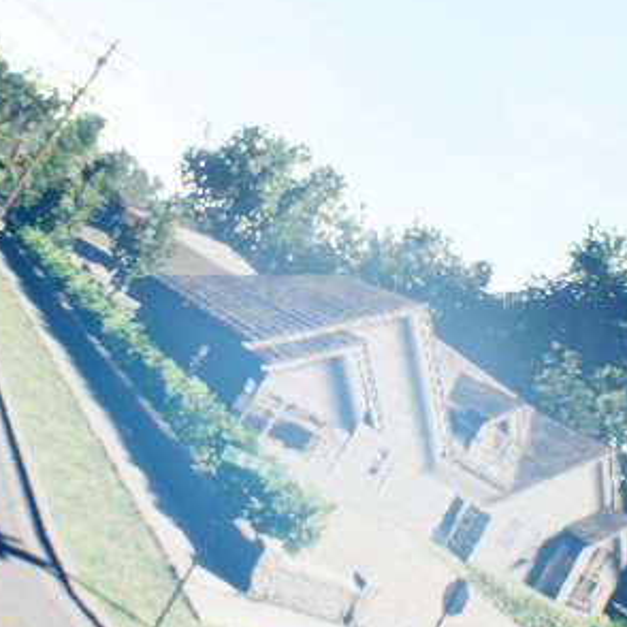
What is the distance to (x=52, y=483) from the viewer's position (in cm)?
1171

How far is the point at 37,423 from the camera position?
14.3 metres

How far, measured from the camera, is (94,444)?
15037 millimetres

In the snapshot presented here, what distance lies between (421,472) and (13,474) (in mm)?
18351

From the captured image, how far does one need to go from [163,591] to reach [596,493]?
2878 centimetres

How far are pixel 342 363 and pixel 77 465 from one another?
426 inches

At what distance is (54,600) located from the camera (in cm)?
849

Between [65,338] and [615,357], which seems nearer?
[65,338]

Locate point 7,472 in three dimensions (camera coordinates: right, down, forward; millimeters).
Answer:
(-4821, 2555, 11483)

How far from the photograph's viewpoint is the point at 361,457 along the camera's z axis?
25339 millimetres

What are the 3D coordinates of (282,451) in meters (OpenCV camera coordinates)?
(-0.87, 4.46, 22.23)

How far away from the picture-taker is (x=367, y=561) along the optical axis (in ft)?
62.0

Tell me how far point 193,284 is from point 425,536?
14.1 metres

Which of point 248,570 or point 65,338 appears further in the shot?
point 65,338

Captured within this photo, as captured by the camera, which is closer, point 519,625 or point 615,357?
point 519,625

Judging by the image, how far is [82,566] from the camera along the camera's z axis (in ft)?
31.2

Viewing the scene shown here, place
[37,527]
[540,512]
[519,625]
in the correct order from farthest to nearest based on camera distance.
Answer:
1. [540,512]
2. [519,625]
3. [37,527]

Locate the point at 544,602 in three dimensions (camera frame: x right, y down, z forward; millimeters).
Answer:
(10491, 12985, 29773)

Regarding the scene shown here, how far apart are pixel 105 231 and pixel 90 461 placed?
186 feet

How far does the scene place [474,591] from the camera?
2321 cm

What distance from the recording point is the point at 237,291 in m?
27.4

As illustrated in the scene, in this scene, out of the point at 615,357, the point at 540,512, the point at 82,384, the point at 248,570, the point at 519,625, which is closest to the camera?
the point at 248,570

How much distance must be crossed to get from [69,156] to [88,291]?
163 ft
